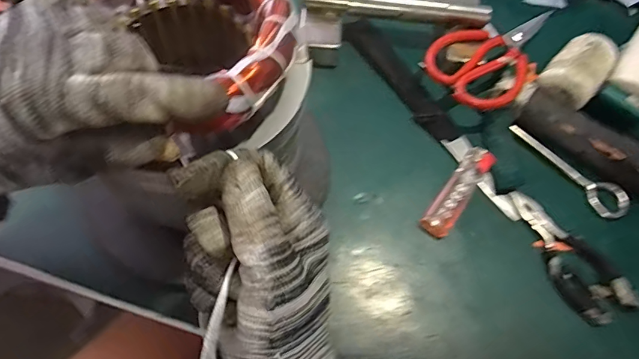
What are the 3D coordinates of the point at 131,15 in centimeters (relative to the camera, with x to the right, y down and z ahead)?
(-11.5, -10.1, 28.4)

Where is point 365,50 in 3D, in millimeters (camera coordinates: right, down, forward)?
(45, -128, 455)

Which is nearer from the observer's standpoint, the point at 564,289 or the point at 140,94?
the point at 140,94

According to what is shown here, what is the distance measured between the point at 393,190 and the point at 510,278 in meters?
0.12

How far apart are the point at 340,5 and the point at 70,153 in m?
0.30

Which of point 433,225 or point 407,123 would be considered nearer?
point 433,225

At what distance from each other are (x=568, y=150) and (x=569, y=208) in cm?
5.5

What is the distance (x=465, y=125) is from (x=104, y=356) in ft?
1.46

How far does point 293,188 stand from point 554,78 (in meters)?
0.31

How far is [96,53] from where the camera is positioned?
20.3 centimetres

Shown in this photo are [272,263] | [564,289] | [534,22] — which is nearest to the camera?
[272,263]

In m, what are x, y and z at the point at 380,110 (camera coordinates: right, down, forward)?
(0.057, -0.064, 0.429)

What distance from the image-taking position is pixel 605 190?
397mm

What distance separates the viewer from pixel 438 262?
1.202 feet

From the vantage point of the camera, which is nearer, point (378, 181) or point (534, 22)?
point (378, 181)

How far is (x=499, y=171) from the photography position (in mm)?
398

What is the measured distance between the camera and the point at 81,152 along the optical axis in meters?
0.22

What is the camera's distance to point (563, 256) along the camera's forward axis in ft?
1.21

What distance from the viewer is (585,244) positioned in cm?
37.4

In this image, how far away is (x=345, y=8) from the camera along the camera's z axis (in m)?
0.44

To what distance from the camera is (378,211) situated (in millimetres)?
384

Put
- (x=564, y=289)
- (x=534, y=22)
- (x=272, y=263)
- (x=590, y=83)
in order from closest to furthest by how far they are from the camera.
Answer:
(x=272, y=263) < (x=564, y=289) < (x=590, y=83) < (x=534, y=22)

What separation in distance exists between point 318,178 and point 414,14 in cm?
19.1
